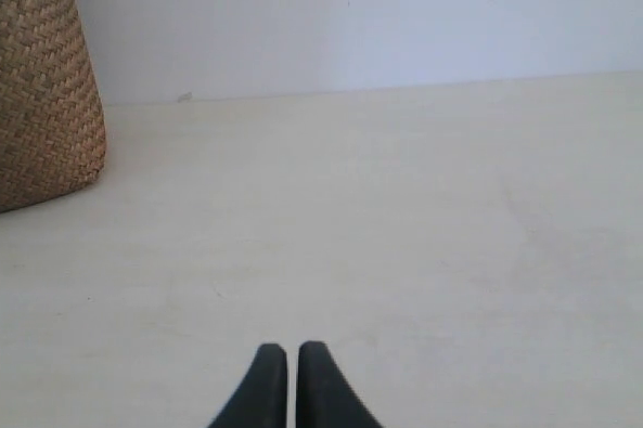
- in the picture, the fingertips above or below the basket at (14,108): below
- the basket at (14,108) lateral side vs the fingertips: left
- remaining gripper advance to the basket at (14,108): 353 mm
